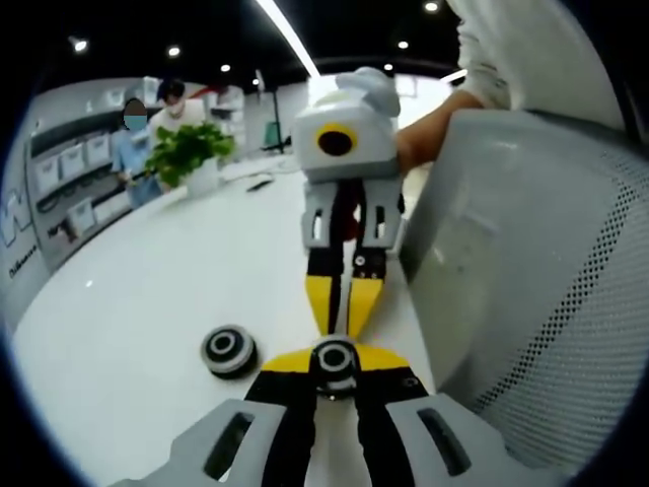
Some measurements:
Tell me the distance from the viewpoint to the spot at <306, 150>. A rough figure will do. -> approximately 139 millimeters
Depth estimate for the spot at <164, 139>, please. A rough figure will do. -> approximately 549 millimeters
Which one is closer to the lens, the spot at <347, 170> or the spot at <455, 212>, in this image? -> the spot at <347, 170>
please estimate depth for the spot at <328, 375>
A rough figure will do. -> approximately 112 millimeters
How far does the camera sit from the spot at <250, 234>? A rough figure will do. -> approximately 327 millimeters
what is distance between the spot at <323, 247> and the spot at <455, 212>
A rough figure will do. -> approximately 142 millimeters
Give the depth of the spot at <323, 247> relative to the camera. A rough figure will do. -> approximately 161 millimeters
